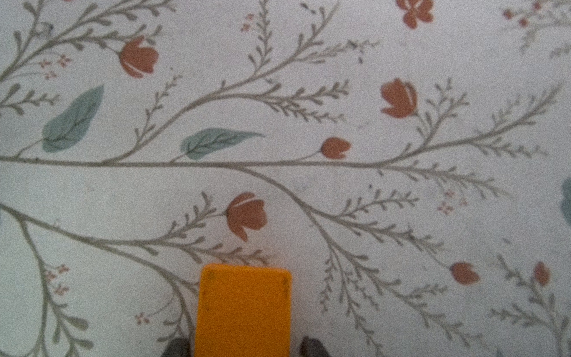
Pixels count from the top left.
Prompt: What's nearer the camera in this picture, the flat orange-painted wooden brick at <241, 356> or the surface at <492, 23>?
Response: the flat orange-painted wooden brick at <241, 356>

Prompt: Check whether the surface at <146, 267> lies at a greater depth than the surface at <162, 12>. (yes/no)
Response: no

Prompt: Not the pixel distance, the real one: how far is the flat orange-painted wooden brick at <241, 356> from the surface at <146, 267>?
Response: approximately 1.7 in

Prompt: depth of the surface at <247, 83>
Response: approximately 4.6 in

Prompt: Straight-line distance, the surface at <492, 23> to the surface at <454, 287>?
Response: approximately 4.1 in

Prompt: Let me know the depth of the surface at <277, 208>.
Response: approximately 4.2 in

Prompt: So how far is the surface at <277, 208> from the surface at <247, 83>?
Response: approximately 1.9 in

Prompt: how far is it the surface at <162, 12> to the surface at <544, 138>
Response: approximately 6.3 in

